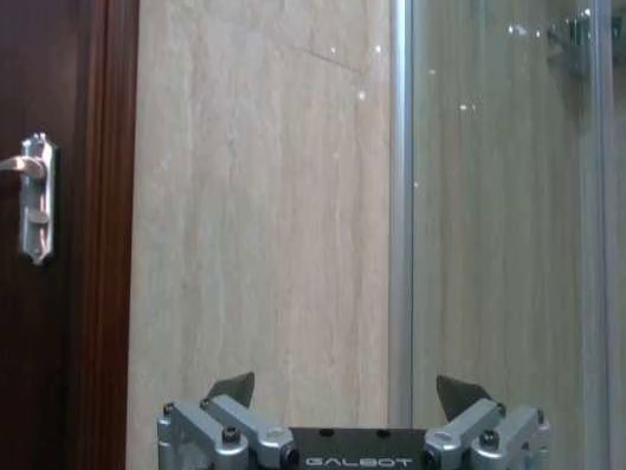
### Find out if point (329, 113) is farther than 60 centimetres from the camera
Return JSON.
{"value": true}

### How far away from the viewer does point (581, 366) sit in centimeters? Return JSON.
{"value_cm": 51.8}

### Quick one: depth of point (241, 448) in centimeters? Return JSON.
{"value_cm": 12.8}

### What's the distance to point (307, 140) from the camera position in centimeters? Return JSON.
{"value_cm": 74.7}

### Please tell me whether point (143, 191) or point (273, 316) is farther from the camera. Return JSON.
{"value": "point (273, 316)"}

